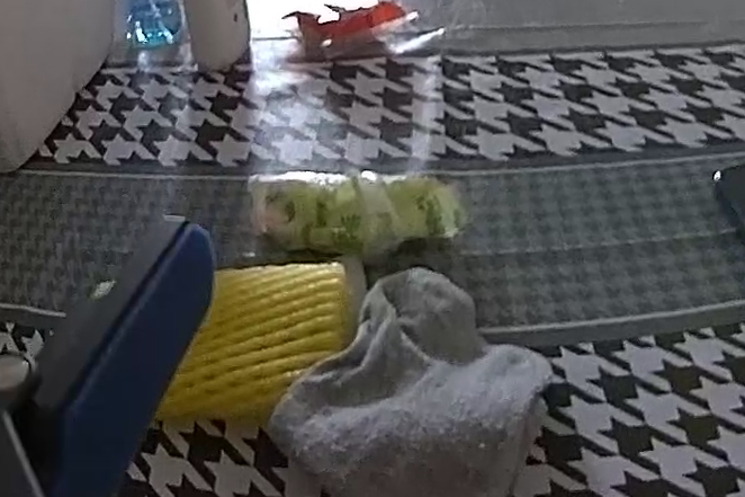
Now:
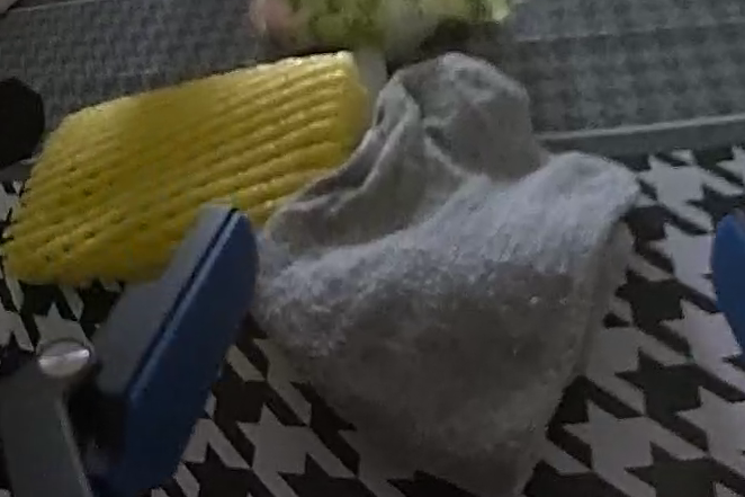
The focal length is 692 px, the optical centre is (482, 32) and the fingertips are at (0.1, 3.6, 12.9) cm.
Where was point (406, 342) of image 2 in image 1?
[398, 470]
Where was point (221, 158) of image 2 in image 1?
[245, 337]
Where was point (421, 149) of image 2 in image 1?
[399, 341]
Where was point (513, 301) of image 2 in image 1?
[468, 445]
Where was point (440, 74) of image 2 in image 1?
[410, 285]
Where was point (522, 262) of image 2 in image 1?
[474, 421]
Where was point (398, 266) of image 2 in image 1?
[391, 422]
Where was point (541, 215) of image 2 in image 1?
[485, 391]
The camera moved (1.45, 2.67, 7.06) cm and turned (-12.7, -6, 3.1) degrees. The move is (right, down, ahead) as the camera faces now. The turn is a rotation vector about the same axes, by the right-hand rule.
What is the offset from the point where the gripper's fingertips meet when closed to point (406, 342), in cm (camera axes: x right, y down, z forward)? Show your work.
In image 1: (398, 470)
Lens distortion: too large to triangulate
Estimated depth ≈ 11.5 cm
Right of the camera ≈ -1.4 cm
Down from the camera ≈ 5.6 cm
Offset = (right, down, depth) - fingertips = (-1.4, 5.6, 11.5) - (0.1, 3.6, 12.9) = (-1.5, 2.0, -1.4) cm
If I closed now, would that point be between the fingertips? maybe
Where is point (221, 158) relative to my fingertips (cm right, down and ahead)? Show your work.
In image 1: (245, 337)
Lens distortion: too large to triangulate
Estimated depth ≈ 17.1 cm
Right of the camera ≈ -6.9 cm
Down from the camera ≈ 3.3 cm
Offset = (right, down, depth) - fingertips = (-6.9, 3.3, 17.1) - (0.1, 3.6, 12.9) = (-7.0, -0.3, 4.2) cm
If I closed now, would that point be between the fingertips? no
